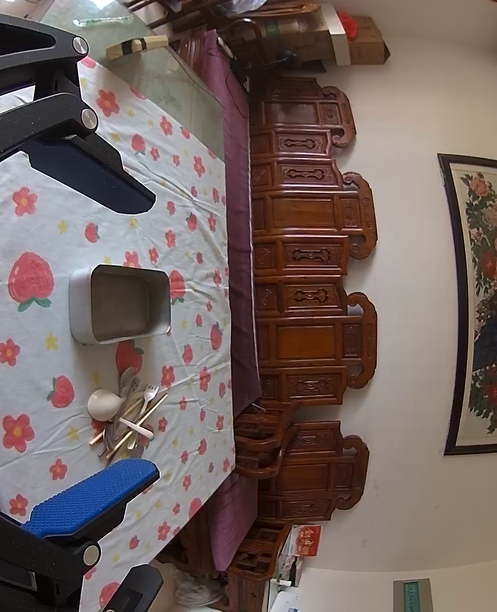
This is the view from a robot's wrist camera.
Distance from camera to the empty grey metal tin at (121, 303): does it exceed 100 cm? No.
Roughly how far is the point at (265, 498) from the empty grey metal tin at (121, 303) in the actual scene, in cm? roughly 159.4 cm
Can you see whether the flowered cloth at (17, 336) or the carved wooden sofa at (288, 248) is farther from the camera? The carved wooden sofa is more distant.
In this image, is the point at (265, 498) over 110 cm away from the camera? Yes.
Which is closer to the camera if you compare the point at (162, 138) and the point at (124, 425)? Closer: the point at (124, 425)
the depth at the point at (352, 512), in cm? Around 153.1 cm.
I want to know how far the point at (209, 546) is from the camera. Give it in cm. The camera is 103.5 cm from the point at (209, 546).
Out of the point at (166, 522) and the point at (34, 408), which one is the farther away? Looks like the point at (166, 522).
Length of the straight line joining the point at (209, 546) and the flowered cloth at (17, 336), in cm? 126.5 cm or so.
